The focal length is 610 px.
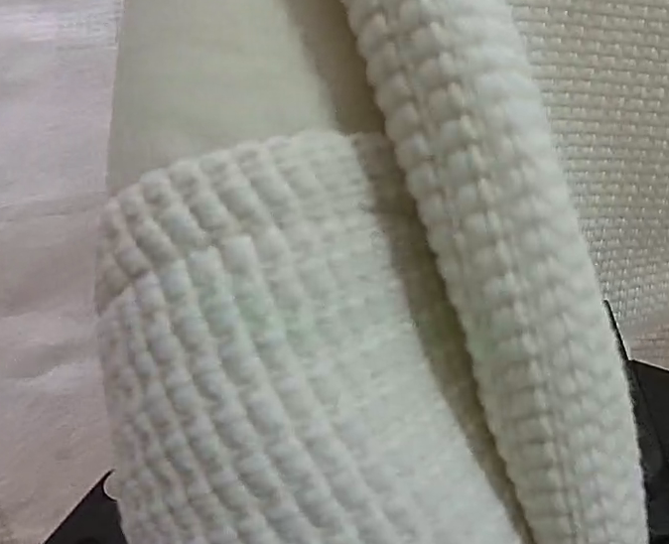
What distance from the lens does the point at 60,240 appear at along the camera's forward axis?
0.409m

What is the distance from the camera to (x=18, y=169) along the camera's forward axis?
409mm

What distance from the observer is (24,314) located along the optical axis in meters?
0.416

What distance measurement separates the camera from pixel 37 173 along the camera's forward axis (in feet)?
1.354

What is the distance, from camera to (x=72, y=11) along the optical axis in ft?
1.387

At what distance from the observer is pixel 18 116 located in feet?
1.351

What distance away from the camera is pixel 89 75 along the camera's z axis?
1.410ft

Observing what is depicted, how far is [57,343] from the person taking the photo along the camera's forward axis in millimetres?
419

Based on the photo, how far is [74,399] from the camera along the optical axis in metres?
0.425
